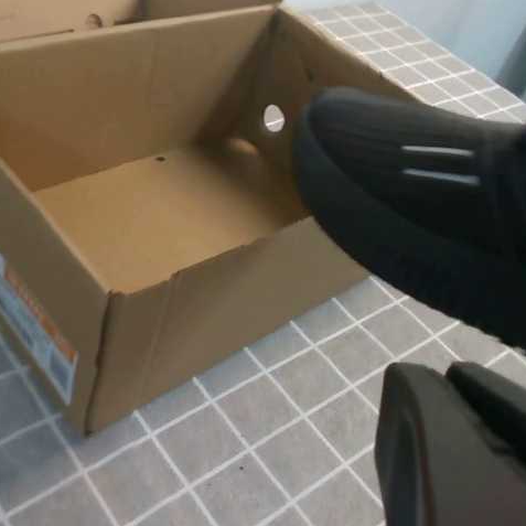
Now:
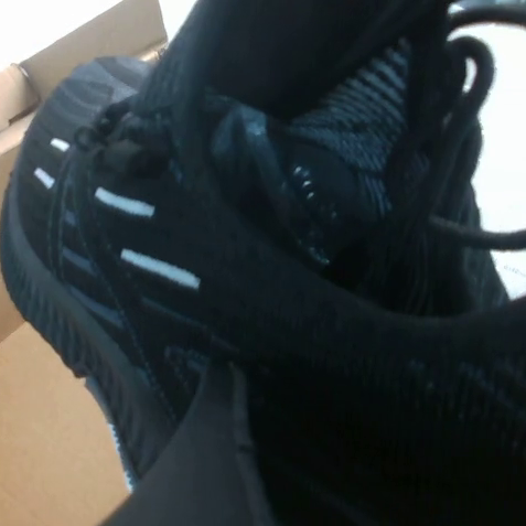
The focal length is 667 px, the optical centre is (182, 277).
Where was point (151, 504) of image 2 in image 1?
on the gripper
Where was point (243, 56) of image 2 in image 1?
out of view
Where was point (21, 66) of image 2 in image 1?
out of view
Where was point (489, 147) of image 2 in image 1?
hidden
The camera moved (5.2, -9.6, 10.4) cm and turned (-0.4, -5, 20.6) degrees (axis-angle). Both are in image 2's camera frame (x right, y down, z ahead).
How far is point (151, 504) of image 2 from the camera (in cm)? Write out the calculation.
In image 1: it moves with the camera, so can't triangulate
Depth by eye ≈ 6.4 cm
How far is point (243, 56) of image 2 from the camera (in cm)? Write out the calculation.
In image 1: out of view, so can't triangulate
Depth by eye ≈ 12.6 cm
